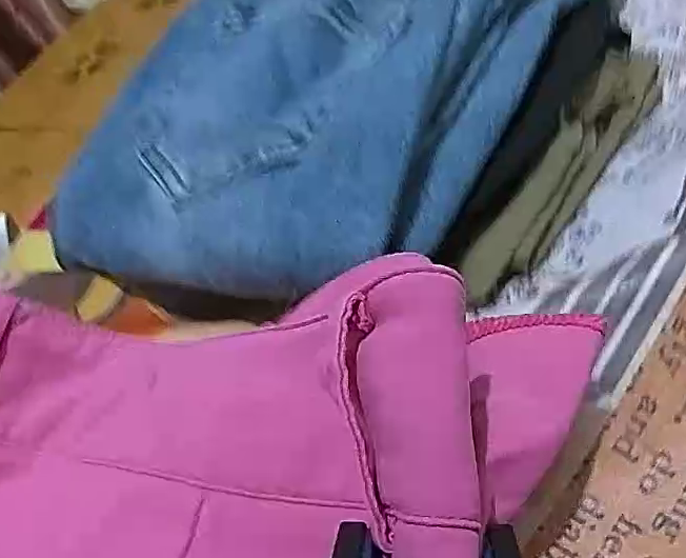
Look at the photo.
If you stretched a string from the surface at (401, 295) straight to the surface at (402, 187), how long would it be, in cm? Around 7.7 cm, point to point.
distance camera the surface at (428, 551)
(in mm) It's 107 mm away.
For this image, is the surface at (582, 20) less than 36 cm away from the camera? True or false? true
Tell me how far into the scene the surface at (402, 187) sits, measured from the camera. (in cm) The depth is 20.8 cm.
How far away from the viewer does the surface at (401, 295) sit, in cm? 13.8 cm, roughly.
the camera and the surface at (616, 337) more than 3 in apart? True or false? true
